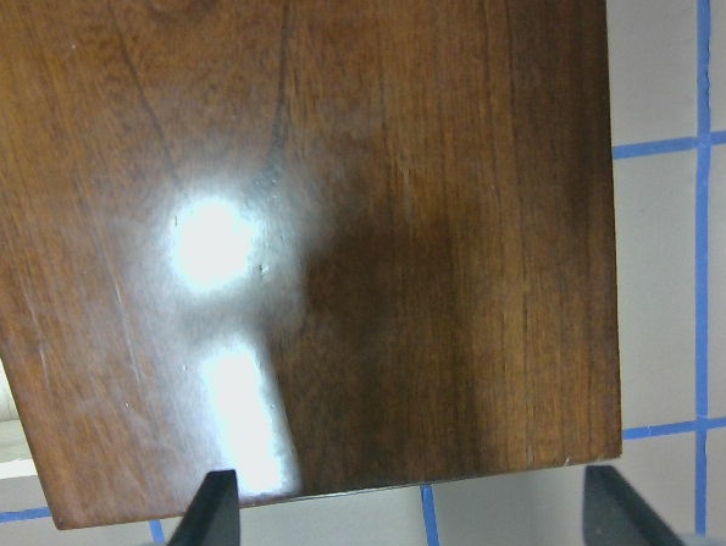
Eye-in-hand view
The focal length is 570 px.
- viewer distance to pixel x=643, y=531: 11 cm
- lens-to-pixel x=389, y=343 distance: 24 cm
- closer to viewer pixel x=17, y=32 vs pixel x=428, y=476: pixel x=17, y=32
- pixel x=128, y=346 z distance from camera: 24 cm
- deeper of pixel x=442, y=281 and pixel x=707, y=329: pixel x=707, y=329
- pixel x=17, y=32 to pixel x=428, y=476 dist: 24 cm
